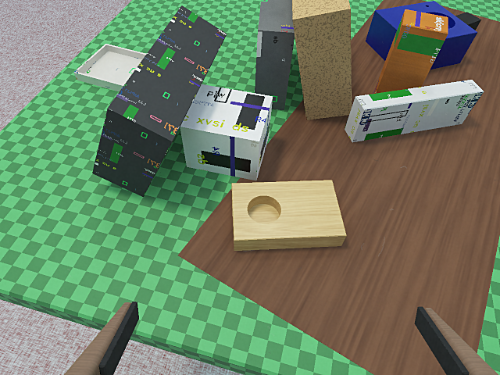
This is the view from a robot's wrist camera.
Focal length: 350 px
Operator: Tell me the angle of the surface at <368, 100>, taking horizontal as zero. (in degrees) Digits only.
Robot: 0
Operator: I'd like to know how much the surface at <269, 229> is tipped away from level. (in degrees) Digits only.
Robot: 0
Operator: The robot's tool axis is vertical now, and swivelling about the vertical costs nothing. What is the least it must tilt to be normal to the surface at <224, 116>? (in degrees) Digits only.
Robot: 0
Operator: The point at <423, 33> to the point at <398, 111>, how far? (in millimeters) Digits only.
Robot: 67
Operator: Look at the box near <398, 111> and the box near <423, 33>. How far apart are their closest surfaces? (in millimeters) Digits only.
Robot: 7
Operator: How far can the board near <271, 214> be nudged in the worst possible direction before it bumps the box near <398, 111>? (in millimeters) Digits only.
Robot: 67
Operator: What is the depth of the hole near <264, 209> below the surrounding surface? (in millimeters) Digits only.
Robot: 12
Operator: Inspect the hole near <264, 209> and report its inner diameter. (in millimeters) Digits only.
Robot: 26
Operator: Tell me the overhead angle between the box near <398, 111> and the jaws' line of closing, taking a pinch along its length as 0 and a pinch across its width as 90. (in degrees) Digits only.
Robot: 15
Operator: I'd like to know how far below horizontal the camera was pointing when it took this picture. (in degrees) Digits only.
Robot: 53
